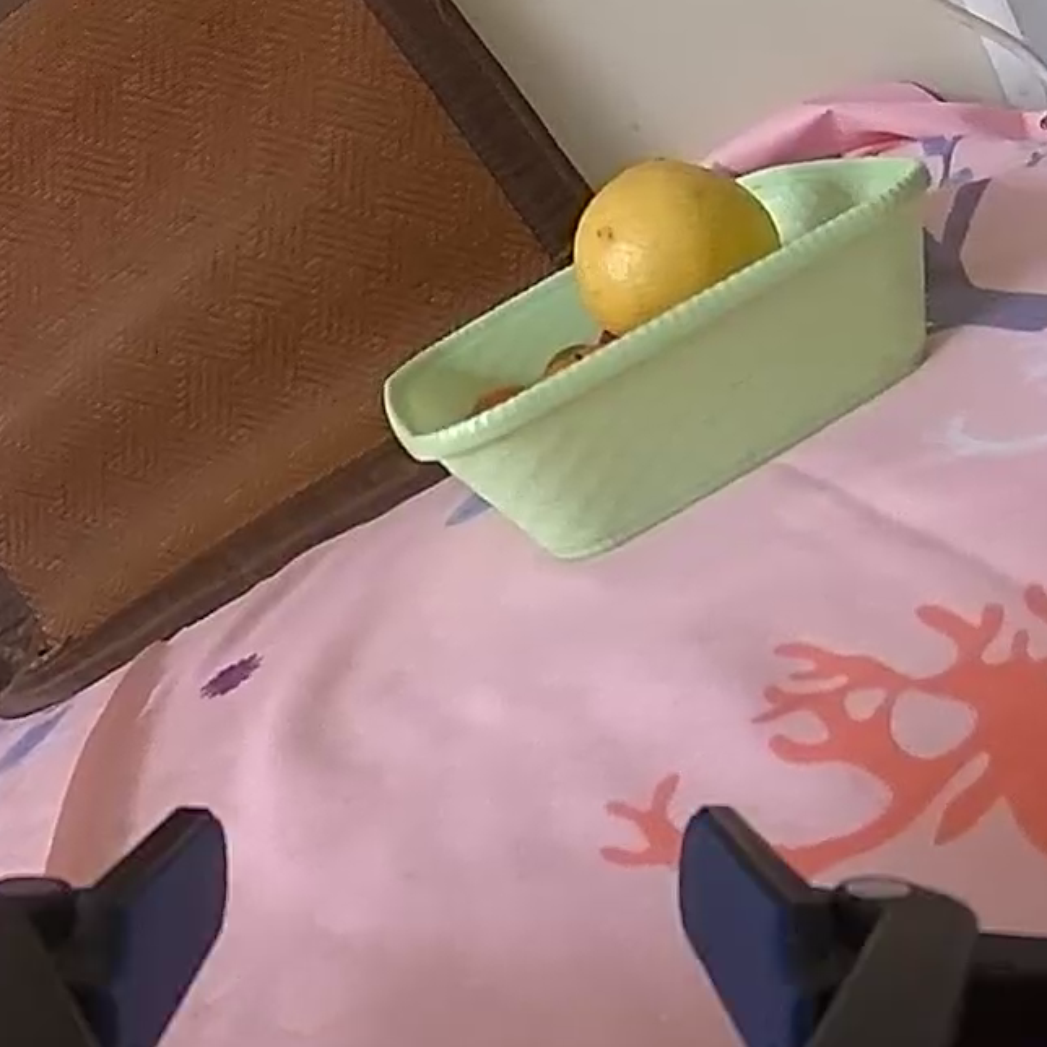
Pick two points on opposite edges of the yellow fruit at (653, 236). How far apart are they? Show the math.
Physical size ≈ 5.9 cm
Opposite edges: (576, 280), (743, 186)
Apparent size = √((743 - 576)² + (280 - 186)²) = 192 px
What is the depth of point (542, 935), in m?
0.210
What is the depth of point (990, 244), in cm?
37.8
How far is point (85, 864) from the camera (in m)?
0.325
